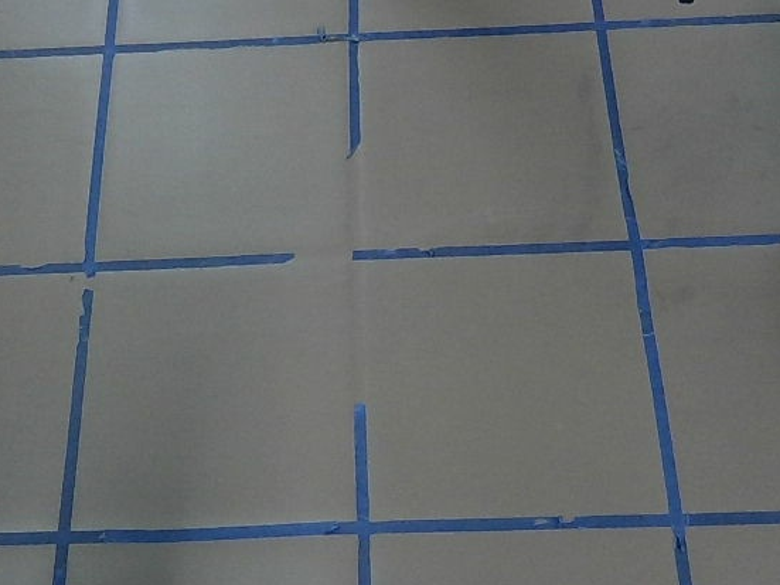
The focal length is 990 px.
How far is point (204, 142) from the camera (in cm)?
94.2
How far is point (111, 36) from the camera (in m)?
1.00
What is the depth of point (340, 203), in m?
0.91
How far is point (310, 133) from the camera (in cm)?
94.2
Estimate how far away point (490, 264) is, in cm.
87.1
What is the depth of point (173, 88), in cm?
97.1
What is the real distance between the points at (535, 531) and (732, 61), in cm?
49.2
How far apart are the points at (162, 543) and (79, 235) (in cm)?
29.2
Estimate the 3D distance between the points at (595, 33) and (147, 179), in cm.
45.7
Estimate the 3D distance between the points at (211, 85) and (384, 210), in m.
0.22
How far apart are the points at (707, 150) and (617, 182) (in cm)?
8.8
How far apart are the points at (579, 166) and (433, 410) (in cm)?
26.8
